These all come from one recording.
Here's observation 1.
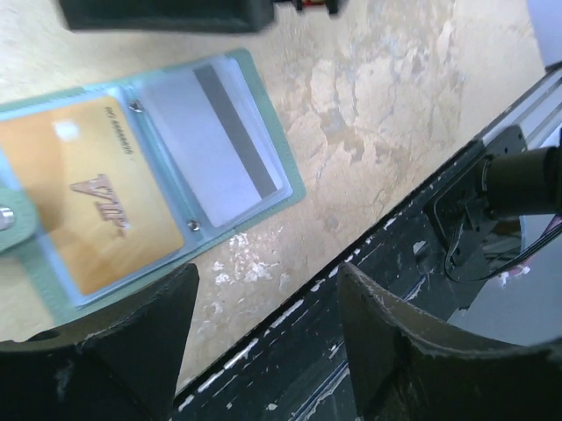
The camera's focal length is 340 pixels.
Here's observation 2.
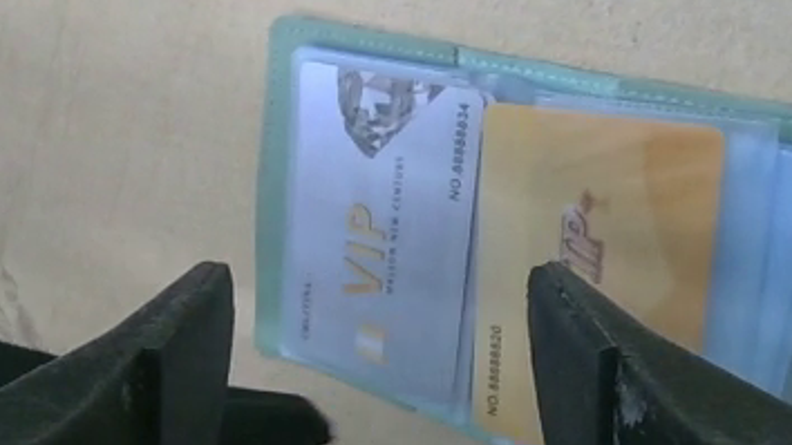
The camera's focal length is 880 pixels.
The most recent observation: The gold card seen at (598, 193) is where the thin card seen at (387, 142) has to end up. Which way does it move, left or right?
right
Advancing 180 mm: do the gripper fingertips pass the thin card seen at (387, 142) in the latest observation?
yep
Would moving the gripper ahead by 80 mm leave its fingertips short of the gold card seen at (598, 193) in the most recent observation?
nope
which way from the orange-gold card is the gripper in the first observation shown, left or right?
right
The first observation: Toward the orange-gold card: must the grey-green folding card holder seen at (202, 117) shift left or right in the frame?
left
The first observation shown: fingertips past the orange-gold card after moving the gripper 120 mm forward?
yep
